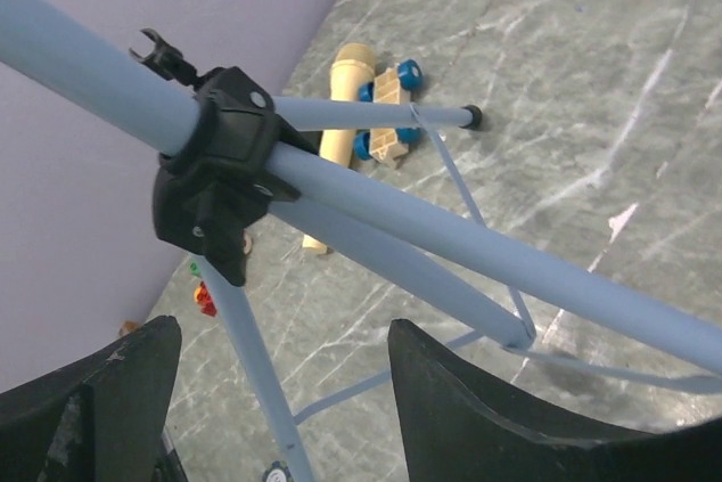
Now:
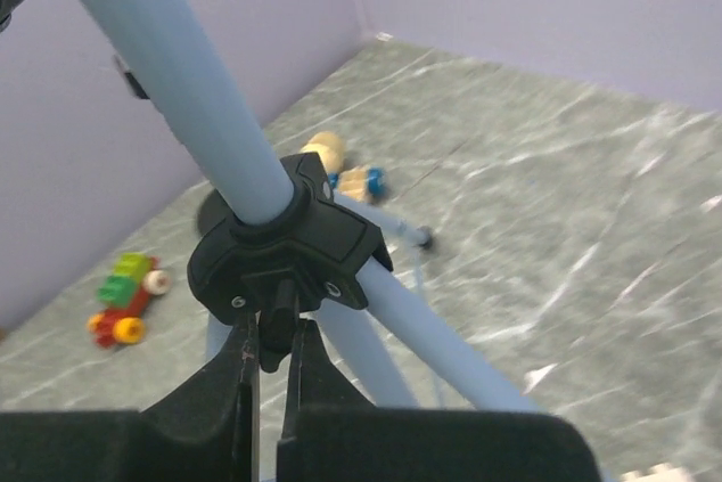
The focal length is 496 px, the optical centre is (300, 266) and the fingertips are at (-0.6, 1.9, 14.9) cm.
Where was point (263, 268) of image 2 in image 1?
[196, 191]
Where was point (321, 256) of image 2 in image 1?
[228, 162]
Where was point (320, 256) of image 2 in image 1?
[227, 162]
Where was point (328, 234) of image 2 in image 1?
[231, 138]
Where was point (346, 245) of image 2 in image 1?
[247, 143]
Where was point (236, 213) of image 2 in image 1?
[161, 151]
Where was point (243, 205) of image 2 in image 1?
[164, 139]
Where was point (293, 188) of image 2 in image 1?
[199, 108]
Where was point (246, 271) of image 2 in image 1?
[185, 199]
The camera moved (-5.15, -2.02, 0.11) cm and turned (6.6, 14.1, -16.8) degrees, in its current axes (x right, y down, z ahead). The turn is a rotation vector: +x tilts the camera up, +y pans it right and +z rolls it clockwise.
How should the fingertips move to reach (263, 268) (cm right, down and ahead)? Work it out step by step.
Match in image 1: (196, 191)
Lens distortion: small
Without the rotation = (196, 191) rotated by (-6.6, -14.1, 16.8) degrees = (84, 197)
Disparity in x = 84 − 263 = -179 px
Pixels from centre = 84 − 300 = -216 px
Depth = (focal length × move right − pixels from centre × move ahead) / disparity = (496 × (-5.15) − (-216) × 0.11) / (-179) = (-2554.4 − (-23.76)) / (-179) = -2530.64 / (-179) = 14.1 cm
Right of the camera = (x − centre x) × depth / focal length = (263 − 300) × 14.1 / 496 = -1.1 cm
Down from the camera = (y − centre y) × depth / focal length = (268 − 266) × 14.1 / 496 = 0.1 cm
From the fingertips = (right, down, depth) − fingertips = (-1.1, 0.1, 14.1) − (-0.6, 1.9, 14.9) = (-0.5, -1.8, -0.8) cm
If I closed now, would that point be between the fingertips? no
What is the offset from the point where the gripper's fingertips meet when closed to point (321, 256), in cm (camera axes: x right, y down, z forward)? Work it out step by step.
Match in image 1: (228, 162)
Lens distortion: small
Without the rotation = (228, 162) rotated by (-6.6, -14.1, 16.8) degrees = (128, 180)
Disparity in x = 128 − 321 = -193 px
Pixels from centre = 128 − 300 = -172 px
Depth = (focal length × move right − pixels from centre × move ahead) / disparity = (496 × (-5.15) − (-172) × 0.11) / (-193) = (-2554.4 − (-18.92)) / (-193) = -2535.48 / (-193) = 13.1 cm
Right of the camera = (x − centre x) × depth / focal length = (321 − 300) × 13.1 / 496 = 0.6 cm
Down from the camera = (y − centre y) × depth / focal length = (256 − 266) × 13.1 / 496 = -0.3 cm
From the fingertips = (right, down, depth) − fingertips = (0.6, -0.3, 13.1) − (-0.6, 1.9, 14.9) = (1.2, -2.2, -1.8) cm
If I closed now, would that point be between the fingertips? no
